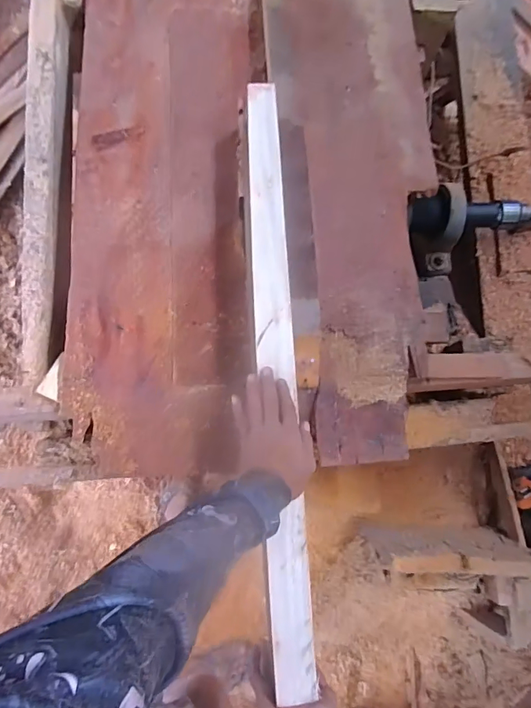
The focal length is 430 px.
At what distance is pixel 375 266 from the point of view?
75.9 cm

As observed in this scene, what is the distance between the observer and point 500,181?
1.052 m

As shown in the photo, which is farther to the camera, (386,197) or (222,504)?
(386,197)

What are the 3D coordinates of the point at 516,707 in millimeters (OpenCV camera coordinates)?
(648, 913, 1030)

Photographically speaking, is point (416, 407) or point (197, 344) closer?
point (197, 344)

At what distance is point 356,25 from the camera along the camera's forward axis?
0.949 m

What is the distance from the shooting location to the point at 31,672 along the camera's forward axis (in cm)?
21.0

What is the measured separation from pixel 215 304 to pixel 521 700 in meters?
1.255

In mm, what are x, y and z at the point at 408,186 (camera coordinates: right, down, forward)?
(275, -316, 845)

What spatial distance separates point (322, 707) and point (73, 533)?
2.947ft

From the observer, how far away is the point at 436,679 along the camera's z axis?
1074 mm

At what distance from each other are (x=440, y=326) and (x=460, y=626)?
2.780ft

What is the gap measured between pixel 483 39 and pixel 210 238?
0.990 metres

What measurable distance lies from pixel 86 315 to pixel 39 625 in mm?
552

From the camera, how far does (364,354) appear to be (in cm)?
69.7

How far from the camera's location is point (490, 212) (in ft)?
3.133

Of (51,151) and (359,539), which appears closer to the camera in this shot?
(51,151)

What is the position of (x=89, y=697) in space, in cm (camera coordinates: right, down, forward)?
(-9.1, 17.7, 21.3)

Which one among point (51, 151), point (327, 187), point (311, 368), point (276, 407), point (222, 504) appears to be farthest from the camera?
point (51, 151)

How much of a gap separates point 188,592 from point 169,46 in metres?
0.998

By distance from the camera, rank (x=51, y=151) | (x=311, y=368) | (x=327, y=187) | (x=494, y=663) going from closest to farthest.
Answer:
(x=311, y=368) < (x=327, y=187) < (x=51, y=151) < (x=494, y=663)

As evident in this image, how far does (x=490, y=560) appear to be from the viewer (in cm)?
71.0

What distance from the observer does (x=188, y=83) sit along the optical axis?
885 mm
